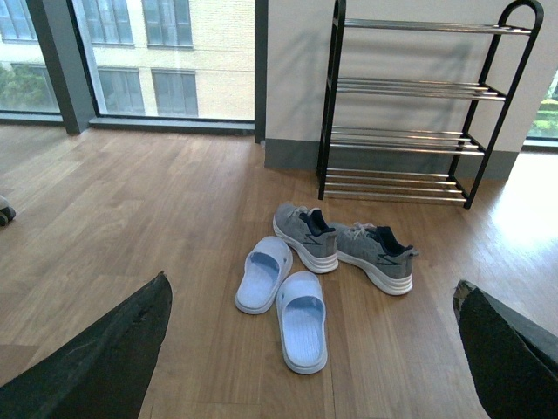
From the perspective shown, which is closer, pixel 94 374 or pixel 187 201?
pixel 94 374

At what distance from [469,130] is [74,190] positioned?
1451 millimetres

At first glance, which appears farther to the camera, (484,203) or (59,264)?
(484,203)

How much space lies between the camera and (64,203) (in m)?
1.142

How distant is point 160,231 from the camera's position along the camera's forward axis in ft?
3.292

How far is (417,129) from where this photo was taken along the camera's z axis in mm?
1279

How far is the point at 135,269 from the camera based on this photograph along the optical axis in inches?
33.58

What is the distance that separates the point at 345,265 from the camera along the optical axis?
0.875 meters

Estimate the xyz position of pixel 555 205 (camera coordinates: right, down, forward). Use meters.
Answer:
(0.907, -0.028, 1.130)

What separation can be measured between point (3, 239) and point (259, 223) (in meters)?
0.716

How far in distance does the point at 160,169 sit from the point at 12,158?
0.679 meters

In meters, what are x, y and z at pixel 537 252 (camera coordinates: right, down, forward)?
(0.695, 0.104, 0.927)

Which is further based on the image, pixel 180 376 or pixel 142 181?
pixel 142 181

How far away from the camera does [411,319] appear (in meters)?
0.737

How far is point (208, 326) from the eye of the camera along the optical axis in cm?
71.4

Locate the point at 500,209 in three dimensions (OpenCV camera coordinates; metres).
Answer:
(0.711, -0.016, 1.111)

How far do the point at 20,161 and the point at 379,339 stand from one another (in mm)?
1560

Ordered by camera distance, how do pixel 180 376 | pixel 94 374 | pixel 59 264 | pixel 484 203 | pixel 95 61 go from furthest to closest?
pixel 95 61 > pixel 484 203 > pixel 59 264 > pixel 180 376 > pixel 94 374

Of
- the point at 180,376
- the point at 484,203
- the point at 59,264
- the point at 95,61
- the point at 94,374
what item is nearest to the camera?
the point at 94,374

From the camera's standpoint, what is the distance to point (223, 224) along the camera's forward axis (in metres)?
1.032

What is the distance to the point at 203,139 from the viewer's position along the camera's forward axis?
1684 mm

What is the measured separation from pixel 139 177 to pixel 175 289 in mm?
489

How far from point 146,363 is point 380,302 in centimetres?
75.4
